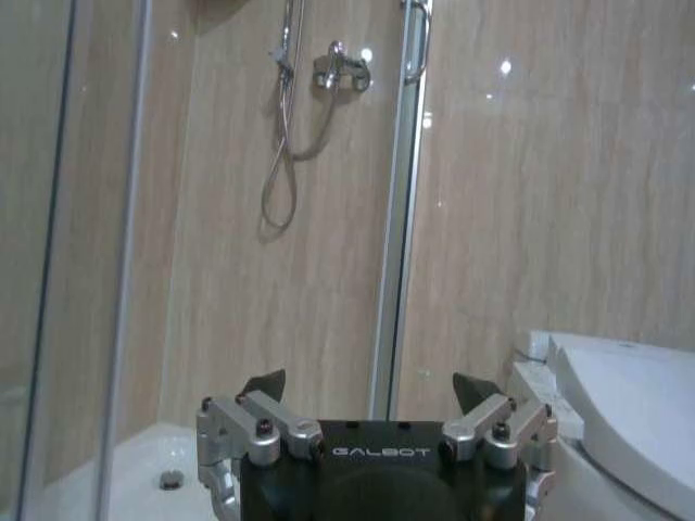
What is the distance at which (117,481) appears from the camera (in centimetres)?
104.2

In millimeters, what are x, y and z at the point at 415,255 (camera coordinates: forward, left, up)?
(1256, -220, 20)

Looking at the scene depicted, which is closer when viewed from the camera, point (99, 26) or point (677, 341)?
point (99, 26)

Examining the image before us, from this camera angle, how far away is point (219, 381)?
4.289 feet

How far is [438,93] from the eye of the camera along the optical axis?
1288 mm

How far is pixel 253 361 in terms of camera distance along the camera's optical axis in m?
1.299

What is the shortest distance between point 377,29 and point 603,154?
0.871 metres

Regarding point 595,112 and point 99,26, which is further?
point 595,112

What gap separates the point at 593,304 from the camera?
1.209m

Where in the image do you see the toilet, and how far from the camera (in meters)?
(619, 413), 0.715 meters

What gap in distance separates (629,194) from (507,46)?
0.572 meters

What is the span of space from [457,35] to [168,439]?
151.5 cm

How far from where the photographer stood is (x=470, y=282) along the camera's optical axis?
1.248 meters

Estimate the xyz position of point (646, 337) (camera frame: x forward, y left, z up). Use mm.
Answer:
(1189, -991, -188)

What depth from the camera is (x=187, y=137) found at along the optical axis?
135.5 centimetres

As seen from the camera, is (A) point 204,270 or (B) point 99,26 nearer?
(B) point 99,26

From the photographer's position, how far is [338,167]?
4.300 feet

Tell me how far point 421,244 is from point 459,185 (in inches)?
8.31
